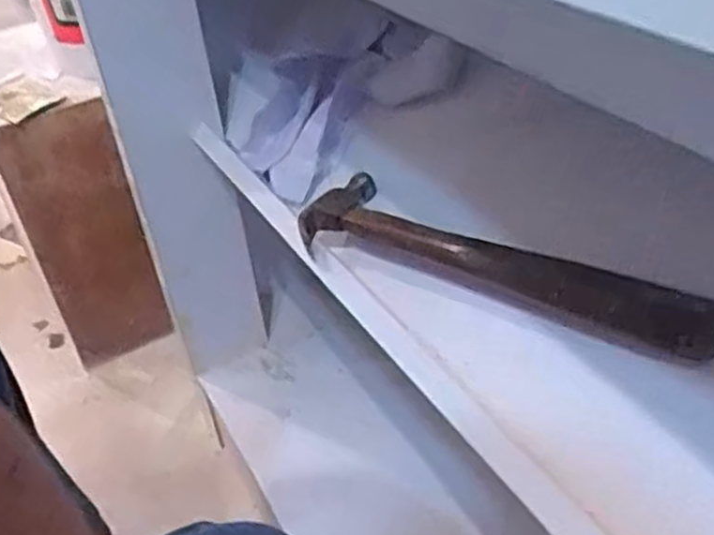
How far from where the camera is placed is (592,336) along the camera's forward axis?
1.481 feet

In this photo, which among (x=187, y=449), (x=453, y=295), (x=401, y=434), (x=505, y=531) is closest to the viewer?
(x=453, y=295)

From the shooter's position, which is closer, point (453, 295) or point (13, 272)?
point (453, 295)

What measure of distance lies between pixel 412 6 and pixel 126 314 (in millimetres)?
877

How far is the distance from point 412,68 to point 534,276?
24.1 cm

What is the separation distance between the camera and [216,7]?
78.9cm

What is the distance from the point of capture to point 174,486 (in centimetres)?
99.4

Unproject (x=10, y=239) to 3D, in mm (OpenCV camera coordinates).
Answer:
(-686, -56, 1468)

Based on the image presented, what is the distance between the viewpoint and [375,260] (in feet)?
1.901

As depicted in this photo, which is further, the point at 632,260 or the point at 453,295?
the point at 453,295

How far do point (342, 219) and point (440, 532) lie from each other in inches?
13.15

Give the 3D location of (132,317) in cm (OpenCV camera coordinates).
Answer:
(-33.8, 7.5, 111.5)

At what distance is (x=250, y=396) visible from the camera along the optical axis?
91.3 cm

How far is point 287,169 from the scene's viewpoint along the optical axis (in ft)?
2.234

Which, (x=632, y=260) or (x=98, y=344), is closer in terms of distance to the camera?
(x=632, y=260)

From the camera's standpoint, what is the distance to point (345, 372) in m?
0.892

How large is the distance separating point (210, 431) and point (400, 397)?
0.984ft

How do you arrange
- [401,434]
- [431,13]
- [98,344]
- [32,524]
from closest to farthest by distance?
[32,524] → [431,13] → [401,434] → [98,344]

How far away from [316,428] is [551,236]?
0.456 meters

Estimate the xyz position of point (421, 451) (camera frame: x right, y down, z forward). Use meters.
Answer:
(0.069, 0.195, 0.780)

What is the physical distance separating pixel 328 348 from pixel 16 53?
0.653 meters

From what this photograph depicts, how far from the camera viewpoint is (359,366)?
0.887 m

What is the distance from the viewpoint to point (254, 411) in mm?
893
